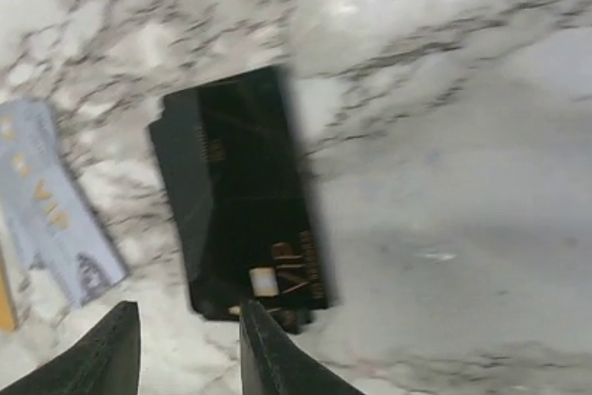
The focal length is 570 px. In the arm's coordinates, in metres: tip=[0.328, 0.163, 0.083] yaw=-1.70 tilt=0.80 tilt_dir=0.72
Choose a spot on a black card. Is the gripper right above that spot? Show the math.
Black card: at (228, 159)
Spot straight below the gripper: (307, 240)
Gap right in the image ≈ -0.032 m
Gap up in the image ≈ 0.025 m
Image right, in the arm's axes = (cos(yaw), sin(yaw)) = (cos(-1.70), sin(-1.70)) = (-0.129, -0.992)
Image up, in the arm's axes = (-sin(yaw), cos(yaw)) = (0.992, -0.129)
Move = gap right * image right + gap up * image up = -0.032 * (-0.129, -0.992) + 0.025 * (0.992, -0.129) = (0.029, 0.029) m
Goal = tip + move = (0.328, 0.163) + (0.029, 0.029) = (0.357, 0.192) m
Distance to move = sqrt(0.029^2 + 0.029^2) = 0.041 m
Lined up (within 0.02 m)? 0.041 >= 0.02, so no
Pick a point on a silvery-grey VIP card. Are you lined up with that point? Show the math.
Silvery-grey VIP card: at (57, 234)
Spot straight below the gripper: (307, 240)
Gap right in the image ≈ -0.136 m
Gap up in the image ≈ -0.028 m
Image right, in the arm's axes = (cos(yaw), sin(yaw)) = (cos(-1.70), sin(-1.70)) = (-0.129, -0.992)
Image up, in the arm's axes = (-sin(yaw), cos(yaw)) = (0.992, -0.129)
Move = gap right * image right + gap up * image up = -0.136 * (-0.129, -0.992) + (-0.028) * (0.992, -0.129) = (-0.010, 0.139) m
Goal = tip + move = (0.328, 0.163) + (-0.010, 0.139) = (0.318, 0.302) m
Distance to move = sqrt((-0.010)^2 + 0.139^2) = 0.139 m
Lined up (within 0.02 m)? 0.139 >= 0.02, so no
